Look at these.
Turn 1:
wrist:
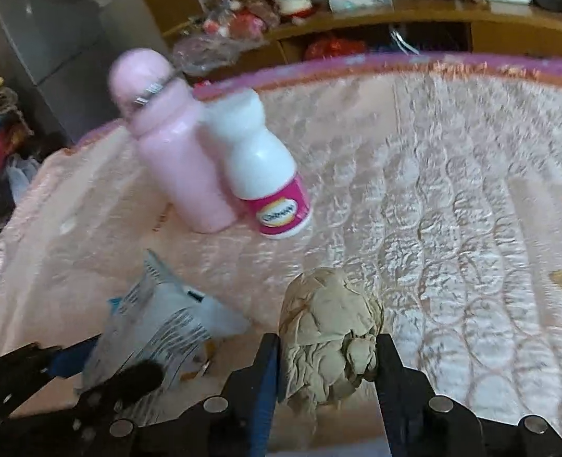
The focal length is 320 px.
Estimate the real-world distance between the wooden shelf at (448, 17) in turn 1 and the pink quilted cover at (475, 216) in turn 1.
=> roughly 104.5 centimetres
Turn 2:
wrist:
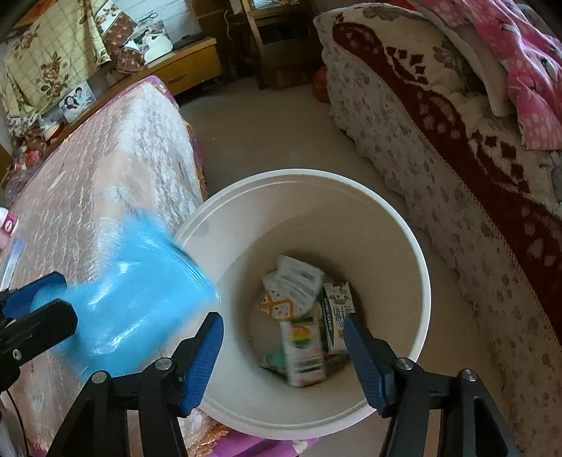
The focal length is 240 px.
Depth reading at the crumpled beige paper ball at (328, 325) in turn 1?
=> roughly 9.7 centimetres
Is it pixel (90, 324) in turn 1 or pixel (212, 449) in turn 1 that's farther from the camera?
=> pixel (90, 324) in turn 1
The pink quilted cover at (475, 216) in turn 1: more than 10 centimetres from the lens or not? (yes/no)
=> yes
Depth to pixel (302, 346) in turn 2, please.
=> roughly 31.9 centimetres
